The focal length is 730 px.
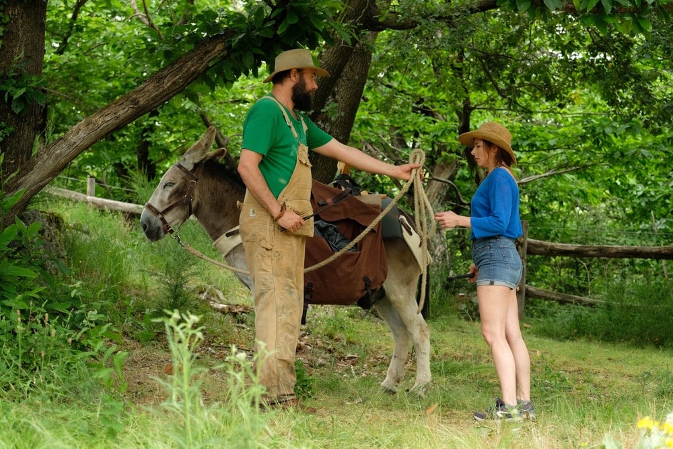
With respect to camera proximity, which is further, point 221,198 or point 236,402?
point 221,198

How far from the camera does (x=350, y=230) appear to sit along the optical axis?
19.8ft

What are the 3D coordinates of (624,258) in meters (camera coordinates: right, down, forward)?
(4.93, 0.59, 12.42)

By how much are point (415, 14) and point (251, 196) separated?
369 centimetres

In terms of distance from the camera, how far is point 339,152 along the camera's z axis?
5363 millimetres

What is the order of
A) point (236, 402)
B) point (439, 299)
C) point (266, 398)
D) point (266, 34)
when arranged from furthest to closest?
point (439, 299) → point (266, 34) → point (266, 398) → point (236, 402)

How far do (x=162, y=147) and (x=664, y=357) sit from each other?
1005 cm

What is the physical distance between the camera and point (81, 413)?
3.78 m

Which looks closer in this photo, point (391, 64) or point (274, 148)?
point (274, 148)

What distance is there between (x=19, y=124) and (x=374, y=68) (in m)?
5.18

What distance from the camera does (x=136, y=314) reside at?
8000 millimetres

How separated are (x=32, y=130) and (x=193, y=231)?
4572 millimetres

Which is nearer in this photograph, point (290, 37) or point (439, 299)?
point (290, 37)

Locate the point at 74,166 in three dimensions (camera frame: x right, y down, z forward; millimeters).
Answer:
(-5659, -1250, 15664)

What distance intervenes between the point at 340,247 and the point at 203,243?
528cm

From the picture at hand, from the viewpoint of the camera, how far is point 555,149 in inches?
532

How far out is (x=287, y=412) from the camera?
4281 millimetres

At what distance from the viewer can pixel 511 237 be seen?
4852 millimetres

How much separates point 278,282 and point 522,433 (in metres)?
1.77

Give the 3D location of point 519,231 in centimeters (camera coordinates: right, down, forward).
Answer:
(123, 5, 489)

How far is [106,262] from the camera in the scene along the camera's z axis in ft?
27.6

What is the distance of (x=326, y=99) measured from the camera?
8172 mm

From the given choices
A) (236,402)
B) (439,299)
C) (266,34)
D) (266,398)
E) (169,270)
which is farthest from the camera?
(439,299)
